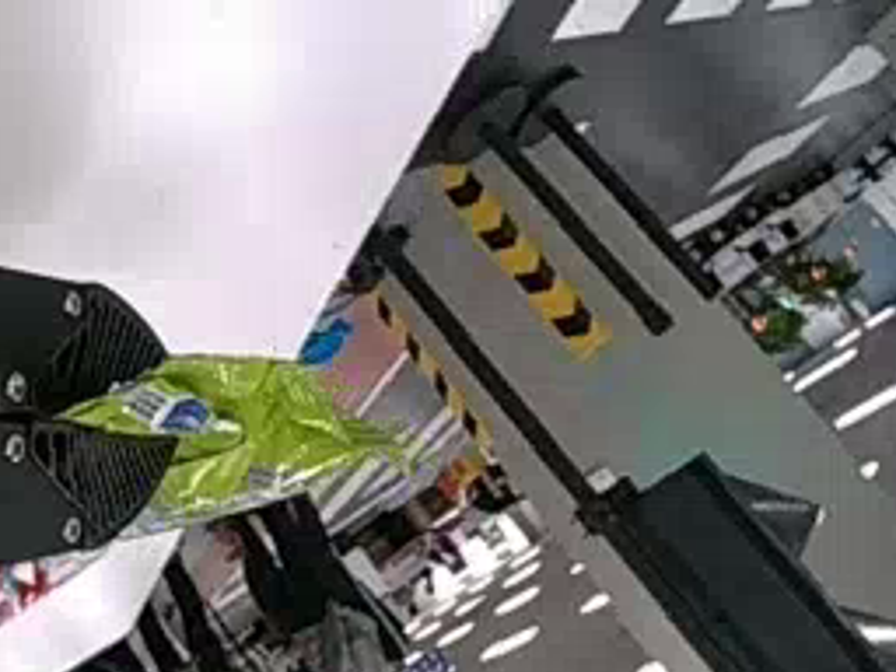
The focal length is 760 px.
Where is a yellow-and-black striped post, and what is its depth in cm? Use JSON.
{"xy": [586, 334], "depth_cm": 241.6}
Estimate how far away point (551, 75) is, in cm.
249.1
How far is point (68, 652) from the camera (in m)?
1.501
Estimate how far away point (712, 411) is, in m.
2.565
